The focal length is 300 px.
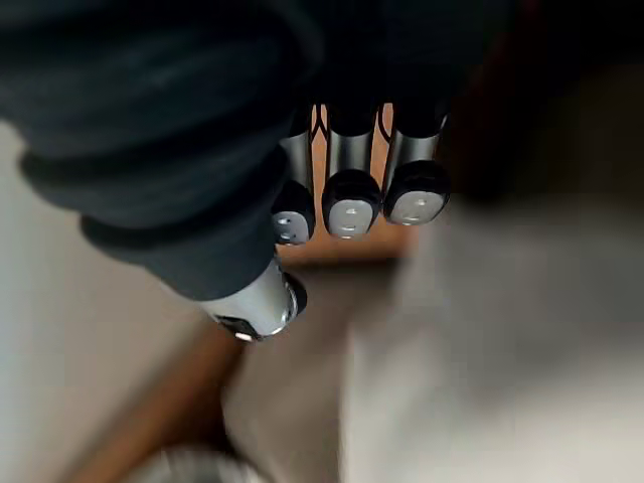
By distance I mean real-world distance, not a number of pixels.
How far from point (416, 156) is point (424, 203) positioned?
16mm

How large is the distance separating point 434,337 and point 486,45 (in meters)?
0.115

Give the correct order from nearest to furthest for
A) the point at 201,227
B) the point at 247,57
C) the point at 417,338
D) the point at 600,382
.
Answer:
the point at 247,57
the point at 201,227
the point at 600,382
the point at 417,338

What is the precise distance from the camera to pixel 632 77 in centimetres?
13.3

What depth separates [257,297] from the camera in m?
0.120

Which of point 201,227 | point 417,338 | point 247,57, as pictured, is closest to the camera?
point 247,57

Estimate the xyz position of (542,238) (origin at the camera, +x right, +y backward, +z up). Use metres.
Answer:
(0.097, -0.129, 0.006)

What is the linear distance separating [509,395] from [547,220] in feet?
0.246

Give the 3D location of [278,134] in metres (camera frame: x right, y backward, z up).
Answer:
(-0.007, -0.064, 0.025)

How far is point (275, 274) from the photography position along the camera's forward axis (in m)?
0.128

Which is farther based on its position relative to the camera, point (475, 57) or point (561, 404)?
point (561, 404)

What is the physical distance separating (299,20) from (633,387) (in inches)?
5.67

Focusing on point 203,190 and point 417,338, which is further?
point 417,338

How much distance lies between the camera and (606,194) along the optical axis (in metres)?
0.122

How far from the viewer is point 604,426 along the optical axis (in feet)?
0.322

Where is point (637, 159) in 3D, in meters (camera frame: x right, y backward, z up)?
(0.130, -0.119, 0.038)

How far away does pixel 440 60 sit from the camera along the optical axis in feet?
0.248

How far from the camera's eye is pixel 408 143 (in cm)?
9.7

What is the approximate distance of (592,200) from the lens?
0.124 meters

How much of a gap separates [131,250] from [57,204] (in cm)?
2.0

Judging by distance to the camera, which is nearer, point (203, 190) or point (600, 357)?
point (203, 190)

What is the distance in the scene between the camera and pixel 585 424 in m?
0.101
